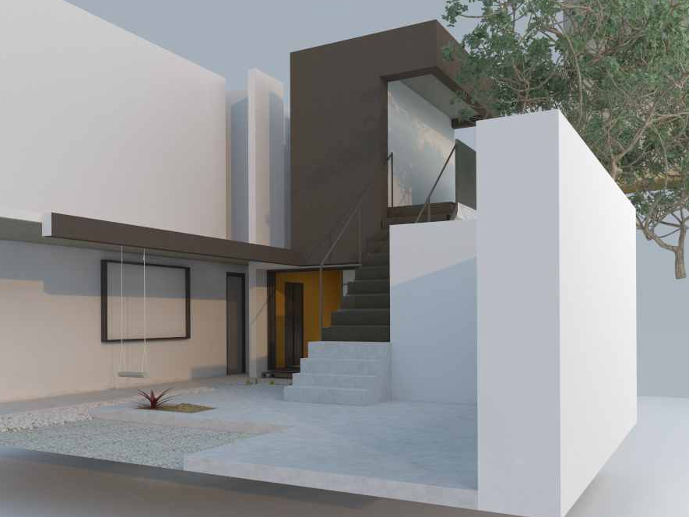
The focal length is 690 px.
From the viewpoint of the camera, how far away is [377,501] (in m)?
6.61

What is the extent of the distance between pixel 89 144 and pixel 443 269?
5.85 meters

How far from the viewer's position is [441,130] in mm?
14078

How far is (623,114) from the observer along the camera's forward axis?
10.2m

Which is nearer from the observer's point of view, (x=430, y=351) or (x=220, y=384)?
(x=430, y=351)

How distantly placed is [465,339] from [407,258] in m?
1.27

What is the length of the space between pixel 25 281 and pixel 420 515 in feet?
21.1

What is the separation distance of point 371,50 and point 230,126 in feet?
13.1

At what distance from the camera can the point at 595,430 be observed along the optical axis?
16.4ft

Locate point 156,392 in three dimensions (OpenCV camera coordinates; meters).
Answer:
(-2.82, 2.01, 10.17)

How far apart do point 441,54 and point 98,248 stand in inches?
244

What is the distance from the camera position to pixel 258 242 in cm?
1302

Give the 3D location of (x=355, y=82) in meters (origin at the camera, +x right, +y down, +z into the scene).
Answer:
(0.18, -2.94, 11.80)

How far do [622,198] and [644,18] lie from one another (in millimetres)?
2921

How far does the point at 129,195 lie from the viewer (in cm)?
1132

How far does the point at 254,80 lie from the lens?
43.3 ft

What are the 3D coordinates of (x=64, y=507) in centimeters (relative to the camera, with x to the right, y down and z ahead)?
(-269, 239, 640)

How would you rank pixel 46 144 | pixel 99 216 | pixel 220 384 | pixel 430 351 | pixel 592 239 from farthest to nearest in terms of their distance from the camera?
pixel 220 384
pixel 99 216
pixel 46 144
pixel 430 351
pixel 592 239

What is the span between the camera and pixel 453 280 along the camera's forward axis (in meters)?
8.47

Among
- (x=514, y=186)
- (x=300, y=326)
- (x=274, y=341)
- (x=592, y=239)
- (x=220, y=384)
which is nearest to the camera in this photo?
(x=514, y=186)

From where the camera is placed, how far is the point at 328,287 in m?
15.3

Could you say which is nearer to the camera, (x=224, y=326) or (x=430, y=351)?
(x=430, y=351)

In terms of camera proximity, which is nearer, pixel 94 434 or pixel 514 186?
pixel 514 186
